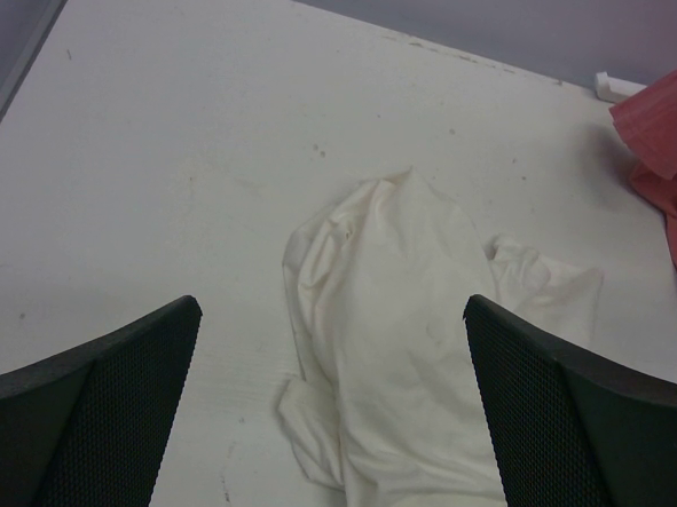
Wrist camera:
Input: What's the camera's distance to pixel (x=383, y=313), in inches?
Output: 14.3 in.
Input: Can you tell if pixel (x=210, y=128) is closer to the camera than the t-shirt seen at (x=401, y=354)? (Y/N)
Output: N.
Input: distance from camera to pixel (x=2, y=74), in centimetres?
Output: 45.2 cm.
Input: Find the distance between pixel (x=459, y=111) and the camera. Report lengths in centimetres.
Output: 58.9 cm.
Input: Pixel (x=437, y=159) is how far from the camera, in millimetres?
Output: 541 mm.
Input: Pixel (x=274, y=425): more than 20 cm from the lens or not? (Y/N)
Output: Y.
